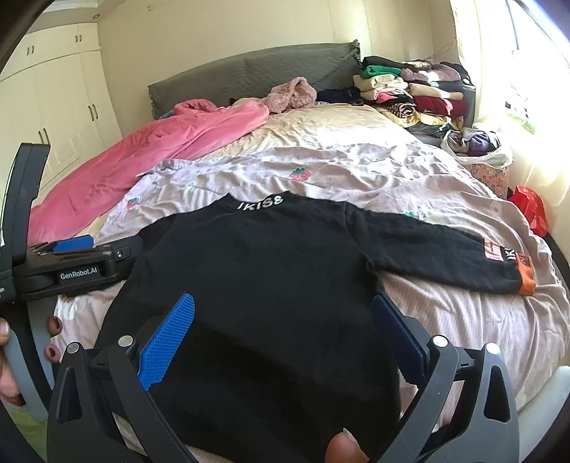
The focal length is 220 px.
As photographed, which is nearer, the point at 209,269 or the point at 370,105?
the point at 209,269

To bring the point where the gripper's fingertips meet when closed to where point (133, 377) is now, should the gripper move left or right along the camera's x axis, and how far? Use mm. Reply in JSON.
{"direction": "left", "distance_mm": 48}

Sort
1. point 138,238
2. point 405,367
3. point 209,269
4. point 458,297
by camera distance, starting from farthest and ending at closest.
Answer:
point 209,269
point 458,297
point 138,238
point 405,367

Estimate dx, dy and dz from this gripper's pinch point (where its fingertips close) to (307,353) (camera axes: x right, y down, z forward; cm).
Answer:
(2.4, 8.8, 7.3)

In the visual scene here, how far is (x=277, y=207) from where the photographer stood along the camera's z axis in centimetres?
41.7

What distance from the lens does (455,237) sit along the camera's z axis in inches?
11.08

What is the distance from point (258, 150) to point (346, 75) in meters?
1.497

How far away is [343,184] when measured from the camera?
461 millimetres

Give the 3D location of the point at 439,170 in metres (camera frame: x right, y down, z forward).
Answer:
(0.414, -0.168, 0.455)

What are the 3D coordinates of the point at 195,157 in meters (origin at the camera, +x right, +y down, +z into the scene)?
(-0.383, -0.336, 0.864)

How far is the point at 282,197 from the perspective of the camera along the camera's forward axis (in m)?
0.442

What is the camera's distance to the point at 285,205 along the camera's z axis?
0.419m

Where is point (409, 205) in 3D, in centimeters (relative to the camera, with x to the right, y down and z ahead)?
(24.6, -5.6, 37.3)

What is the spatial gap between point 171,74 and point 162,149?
1706mm

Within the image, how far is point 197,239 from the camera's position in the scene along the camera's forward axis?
378mm

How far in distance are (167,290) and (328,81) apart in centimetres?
202.2

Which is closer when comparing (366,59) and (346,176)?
(346,176)

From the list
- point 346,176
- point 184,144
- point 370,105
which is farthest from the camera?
point 370,105

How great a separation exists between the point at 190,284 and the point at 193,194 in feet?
0.986

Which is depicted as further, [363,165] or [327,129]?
[327,129]

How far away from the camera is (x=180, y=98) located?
5.573 ft

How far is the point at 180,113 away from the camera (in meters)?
1.143

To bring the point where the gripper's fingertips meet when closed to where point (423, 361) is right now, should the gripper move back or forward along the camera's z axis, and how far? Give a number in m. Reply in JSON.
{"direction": "back", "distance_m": 0.073}

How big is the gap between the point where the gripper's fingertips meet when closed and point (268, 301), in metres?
0.144

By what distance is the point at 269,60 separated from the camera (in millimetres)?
1530

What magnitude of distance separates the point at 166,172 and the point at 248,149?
33.7 cm

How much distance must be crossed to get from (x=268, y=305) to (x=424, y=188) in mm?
404
